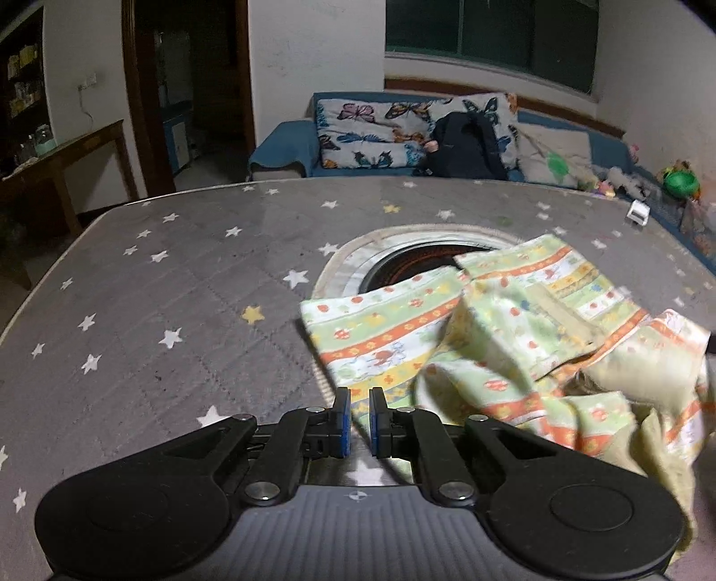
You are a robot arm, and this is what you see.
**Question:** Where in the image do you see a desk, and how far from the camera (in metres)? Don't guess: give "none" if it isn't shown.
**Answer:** (148, 286), 0.32 metres

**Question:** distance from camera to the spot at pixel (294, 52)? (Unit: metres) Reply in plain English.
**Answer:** It's about 1.34 metres away.

